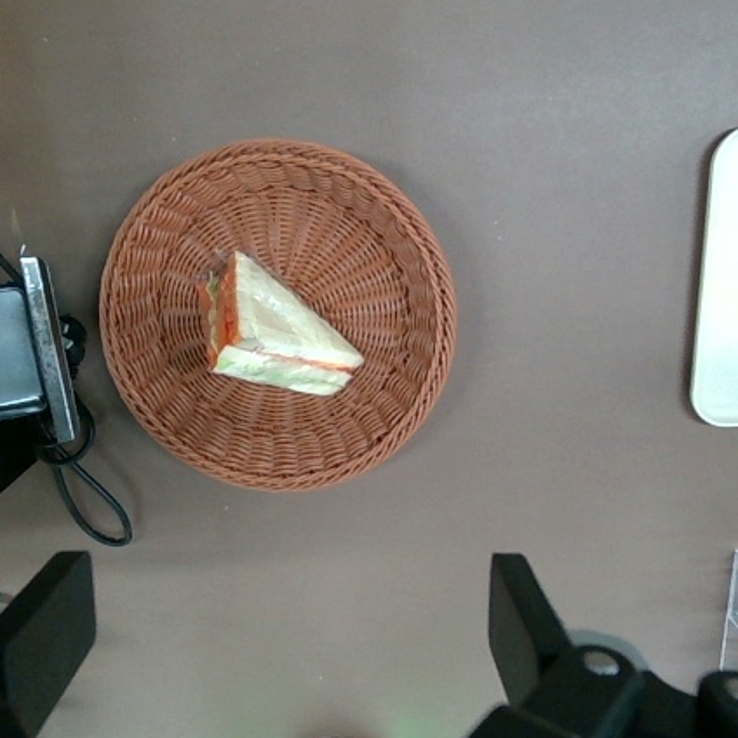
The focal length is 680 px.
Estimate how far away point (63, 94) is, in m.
0.563
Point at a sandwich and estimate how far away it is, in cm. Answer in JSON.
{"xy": [282, 333], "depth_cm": 50.6}
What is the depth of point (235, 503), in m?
0.652
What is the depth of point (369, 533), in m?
0.658
